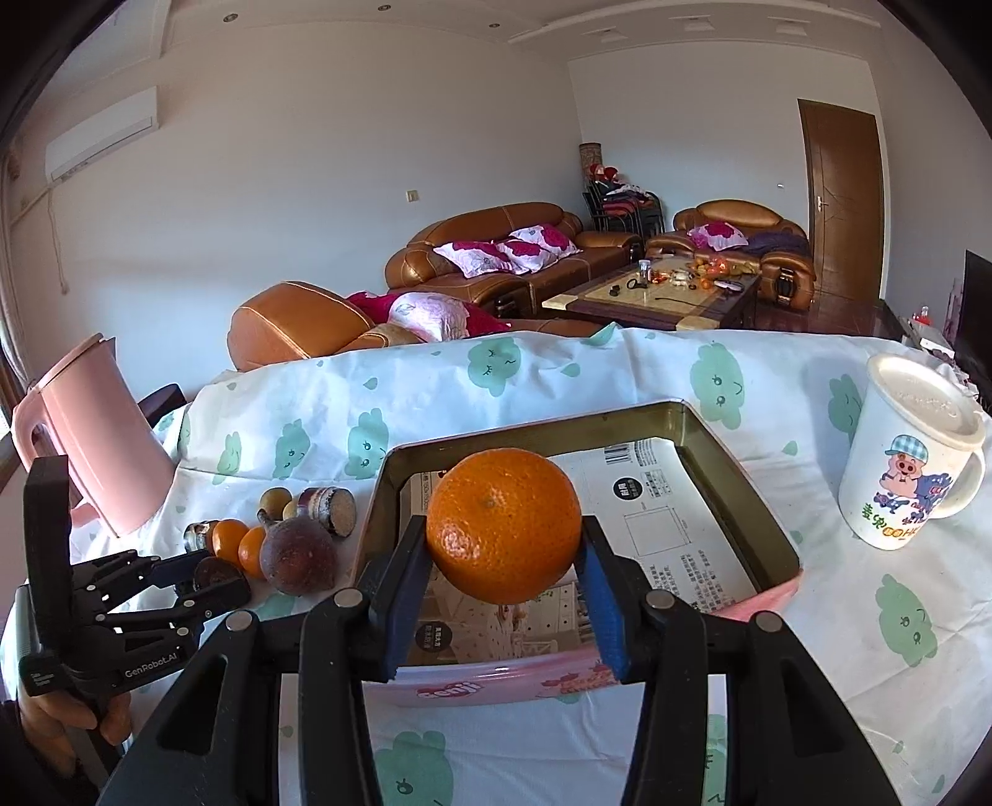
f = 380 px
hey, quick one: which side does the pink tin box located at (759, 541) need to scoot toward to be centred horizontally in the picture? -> left
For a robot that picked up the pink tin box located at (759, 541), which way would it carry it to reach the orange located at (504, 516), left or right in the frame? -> left
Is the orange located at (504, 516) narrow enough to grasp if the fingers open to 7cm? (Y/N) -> Y
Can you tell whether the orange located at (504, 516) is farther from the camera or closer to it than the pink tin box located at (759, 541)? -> closer
